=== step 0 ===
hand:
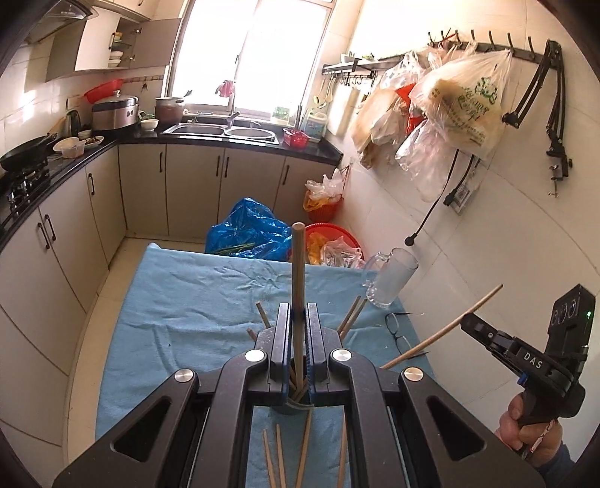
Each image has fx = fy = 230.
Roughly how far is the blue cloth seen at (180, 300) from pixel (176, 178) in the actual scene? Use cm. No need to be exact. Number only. 109
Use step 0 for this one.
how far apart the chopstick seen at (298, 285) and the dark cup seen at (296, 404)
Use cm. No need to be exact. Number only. 24
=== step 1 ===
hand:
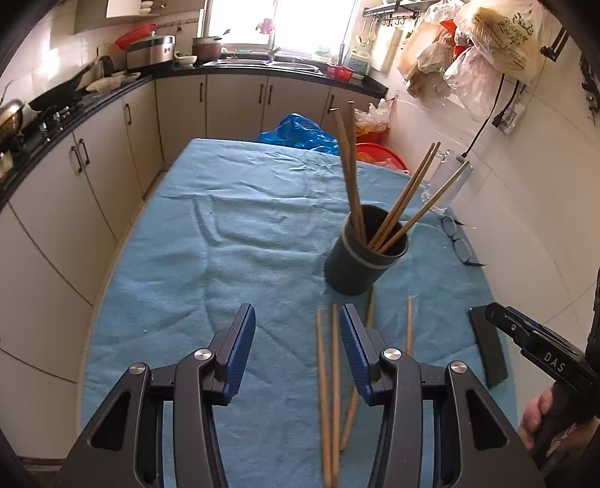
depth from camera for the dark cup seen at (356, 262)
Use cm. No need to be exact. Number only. 25
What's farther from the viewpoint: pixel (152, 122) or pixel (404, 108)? pixel (152, 122)
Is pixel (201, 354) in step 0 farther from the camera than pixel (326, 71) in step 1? No
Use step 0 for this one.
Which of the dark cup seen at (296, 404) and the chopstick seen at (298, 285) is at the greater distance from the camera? dark cup
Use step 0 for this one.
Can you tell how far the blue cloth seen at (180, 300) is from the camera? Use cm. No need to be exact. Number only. 43
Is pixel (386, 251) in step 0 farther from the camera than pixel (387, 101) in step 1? No
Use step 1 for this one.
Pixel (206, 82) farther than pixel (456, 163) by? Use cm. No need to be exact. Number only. 60
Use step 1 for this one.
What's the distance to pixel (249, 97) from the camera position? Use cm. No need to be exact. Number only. 112
